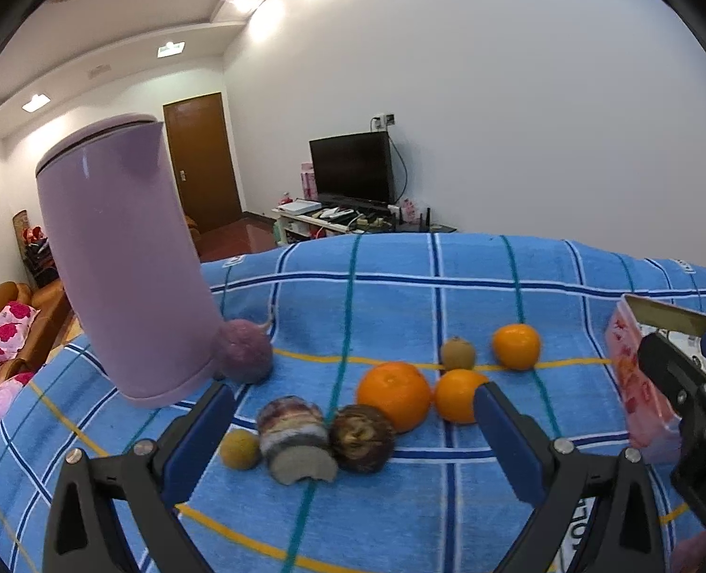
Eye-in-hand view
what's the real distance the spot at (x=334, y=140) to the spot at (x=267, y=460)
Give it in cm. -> 196.2 centimetres
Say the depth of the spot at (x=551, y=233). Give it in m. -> 1.065 metres
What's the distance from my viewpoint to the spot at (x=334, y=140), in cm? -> 176.7 centimetres
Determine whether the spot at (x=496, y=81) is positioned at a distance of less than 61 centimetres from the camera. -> no
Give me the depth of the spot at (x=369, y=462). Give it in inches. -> 5.2 inches
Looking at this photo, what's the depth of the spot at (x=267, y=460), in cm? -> 12.8 centimetres
